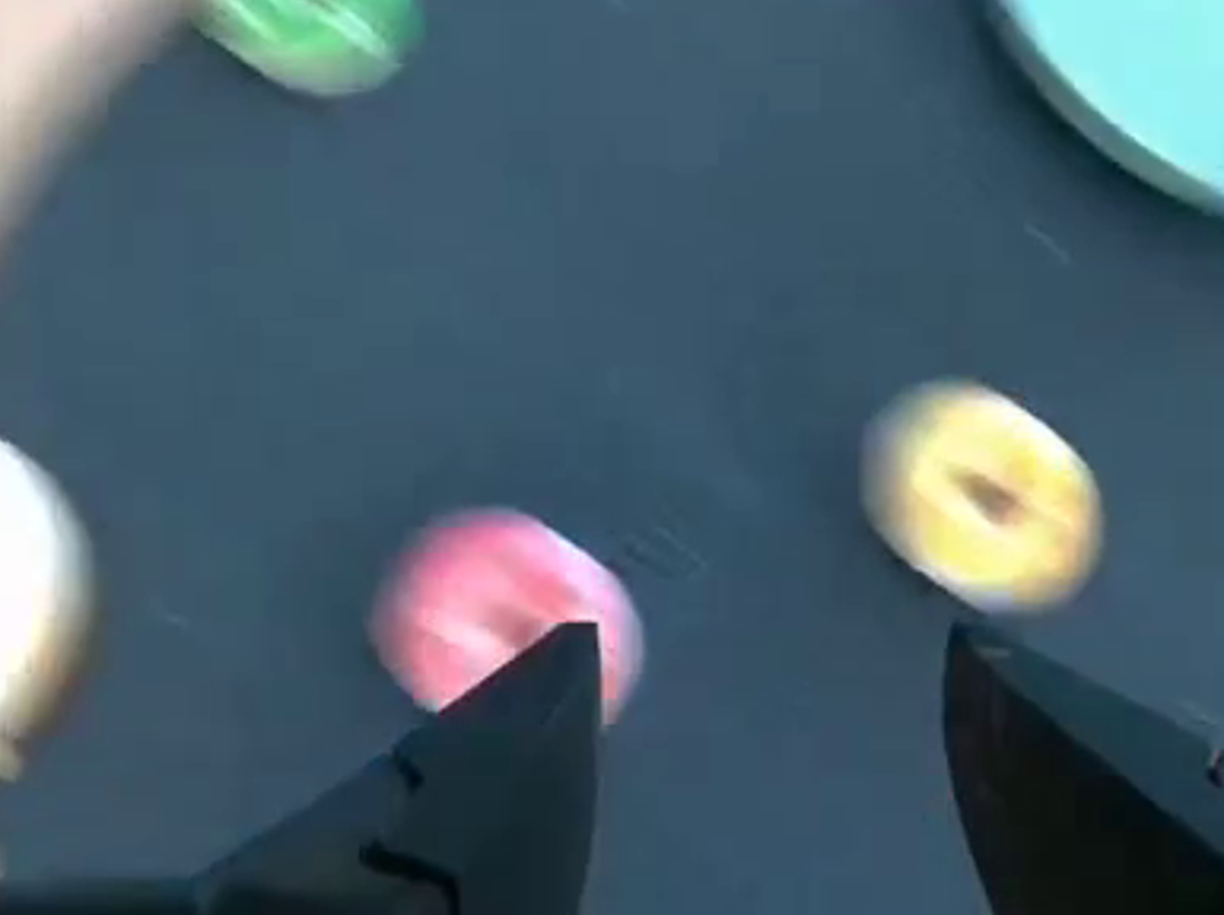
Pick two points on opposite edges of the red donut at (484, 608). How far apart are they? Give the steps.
Real size ≈ 6.1 cm
Edge pixels: (380, 603), (637, 621)
Size in the image = sqrt((637 - 380)^2 + (621 - 603)^2) = 258 px
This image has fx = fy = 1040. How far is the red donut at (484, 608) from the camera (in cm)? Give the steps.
Distance = focal length * real size / size in the image = 1040 * 6.1 / 258 = 24.6 cm
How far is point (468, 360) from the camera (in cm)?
26.0
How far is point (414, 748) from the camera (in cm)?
7.5
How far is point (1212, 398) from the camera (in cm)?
27.6
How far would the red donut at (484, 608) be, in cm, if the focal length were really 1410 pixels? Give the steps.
Distance = focal length * real size / size in the image = 1410 * 6.1 / 258 = 33.3 cm
